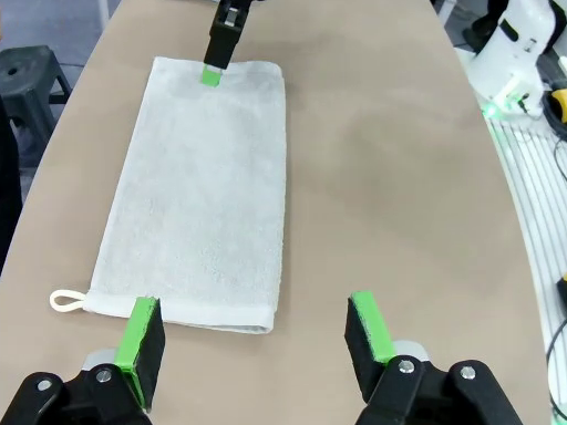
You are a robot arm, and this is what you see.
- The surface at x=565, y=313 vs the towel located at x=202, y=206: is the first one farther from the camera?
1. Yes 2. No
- 1. Yes
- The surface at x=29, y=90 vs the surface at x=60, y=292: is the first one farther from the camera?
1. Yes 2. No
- 1. Yes
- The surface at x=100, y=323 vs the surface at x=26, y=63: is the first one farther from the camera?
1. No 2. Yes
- 1. No
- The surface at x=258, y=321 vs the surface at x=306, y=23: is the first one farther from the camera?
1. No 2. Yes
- 1. No
